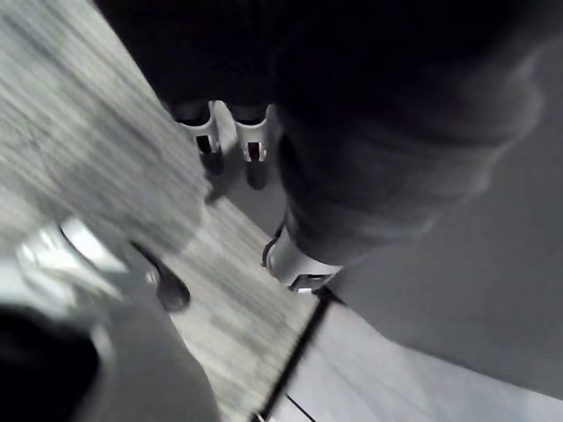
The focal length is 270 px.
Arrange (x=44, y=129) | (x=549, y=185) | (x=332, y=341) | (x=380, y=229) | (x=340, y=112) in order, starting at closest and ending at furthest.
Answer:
1. (x=340, y=112)
2. (x=380, y=229)
3. (x=549, y=185)
4. (x=44, y=129)
5. (x=332, y=341)

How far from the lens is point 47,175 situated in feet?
1.635

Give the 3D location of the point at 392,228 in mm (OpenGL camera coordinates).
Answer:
(36, -3, -93)

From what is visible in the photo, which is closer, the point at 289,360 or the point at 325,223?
the point at 325,223

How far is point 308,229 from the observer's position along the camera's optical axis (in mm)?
110

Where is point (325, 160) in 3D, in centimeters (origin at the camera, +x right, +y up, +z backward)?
(1.0, 1.7, -7.8)

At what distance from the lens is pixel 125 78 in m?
0.559

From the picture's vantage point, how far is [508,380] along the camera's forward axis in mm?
404

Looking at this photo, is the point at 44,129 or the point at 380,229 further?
the point at 44,129

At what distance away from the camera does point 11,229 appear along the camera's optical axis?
0.473 metres

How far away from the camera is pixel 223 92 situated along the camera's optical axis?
0.314ft

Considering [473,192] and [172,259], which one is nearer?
[473,192]

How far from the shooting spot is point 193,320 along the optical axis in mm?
641

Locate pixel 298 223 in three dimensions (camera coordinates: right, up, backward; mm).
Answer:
(4, -2, -111)

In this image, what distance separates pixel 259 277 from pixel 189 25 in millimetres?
689

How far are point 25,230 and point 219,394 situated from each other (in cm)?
55.9

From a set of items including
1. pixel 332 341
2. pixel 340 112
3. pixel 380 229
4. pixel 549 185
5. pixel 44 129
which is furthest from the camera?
pixel 332 341

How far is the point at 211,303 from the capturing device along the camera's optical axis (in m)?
0.661

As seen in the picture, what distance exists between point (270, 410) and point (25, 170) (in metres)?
0.753

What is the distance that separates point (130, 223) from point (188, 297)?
21.3 cm

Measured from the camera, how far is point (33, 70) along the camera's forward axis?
1.601 feet

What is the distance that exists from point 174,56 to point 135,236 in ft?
1.886

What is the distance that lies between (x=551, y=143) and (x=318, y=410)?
65.2 cm
